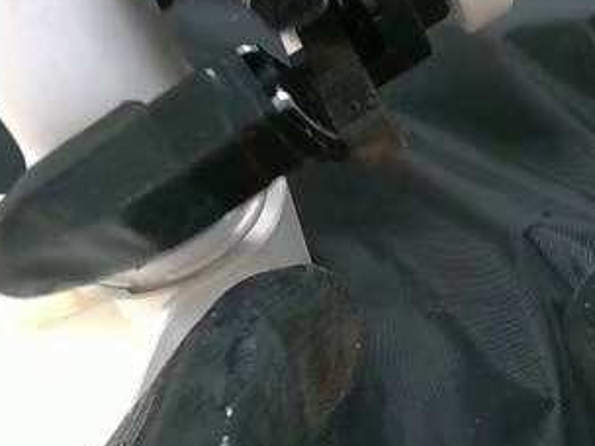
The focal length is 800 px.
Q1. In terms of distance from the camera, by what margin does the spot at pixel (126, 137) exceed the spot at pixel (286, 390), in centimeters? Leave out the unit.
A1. 6.6

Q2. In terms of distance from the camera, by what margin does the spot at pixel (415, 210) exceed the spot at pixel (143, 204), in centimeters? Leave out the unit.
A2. 8.2

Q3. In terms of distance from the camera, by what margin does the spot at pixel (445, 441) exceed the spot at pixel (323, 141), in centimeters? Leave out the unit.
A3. 3.3

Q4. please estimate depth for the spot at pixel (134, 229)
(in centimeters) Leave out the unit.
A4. 14.0

